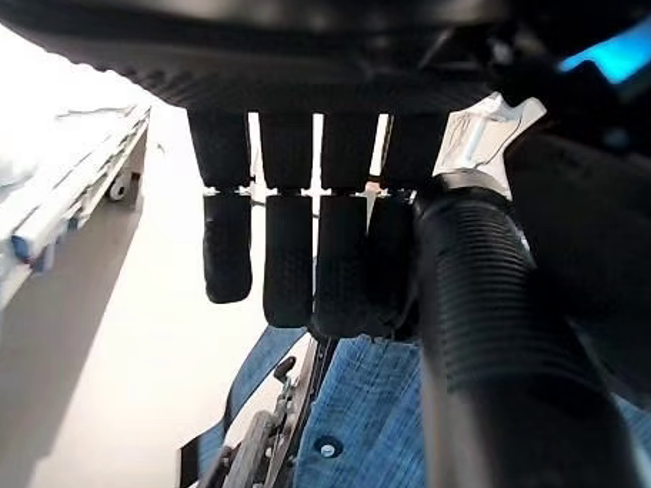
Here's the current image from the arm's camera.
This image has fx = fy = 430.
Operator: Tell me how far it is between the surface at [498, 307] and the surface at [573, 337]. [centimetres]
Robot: About 1.1 centimetres.
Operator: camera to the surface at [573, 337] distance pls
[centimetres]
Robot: About 6.3 centimetres.
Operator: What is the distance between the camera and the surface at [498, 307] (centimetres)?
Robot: About 6.5 centimetres.
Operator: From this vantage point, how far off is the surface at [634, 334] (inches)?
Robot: About 2.4 inches.
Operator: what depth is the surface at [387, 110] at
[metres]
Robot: About 0.083 metres.
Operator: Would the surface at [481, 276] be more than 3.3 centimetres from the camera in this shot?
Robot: Yes.
